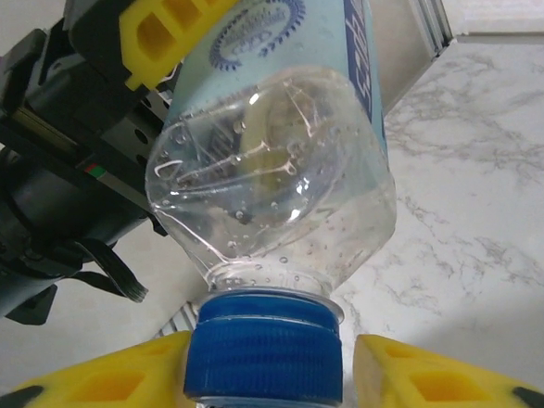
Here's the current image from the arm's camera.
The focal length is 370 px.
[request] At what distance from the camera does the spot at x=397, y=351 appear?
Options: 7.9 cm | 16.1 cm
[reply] 7.9 cm
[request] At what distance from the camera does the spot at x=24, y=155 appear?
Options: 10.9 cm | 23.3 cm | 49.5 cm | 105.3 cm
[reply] 10.9 cm
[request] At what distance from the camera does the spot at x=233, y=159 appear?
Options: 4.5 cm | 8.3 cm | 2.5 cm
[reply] 8.3 cm
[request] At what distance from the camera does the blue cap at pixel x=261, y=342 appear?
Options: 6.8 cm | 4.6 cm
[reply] 6.8 cm
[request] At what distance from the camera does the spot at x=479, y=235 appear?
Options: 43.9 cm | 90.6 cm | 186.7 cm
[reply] 43.9 cm
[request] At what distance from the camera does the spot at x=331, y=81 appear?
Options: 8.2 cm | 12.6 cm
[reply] 8.2 cm
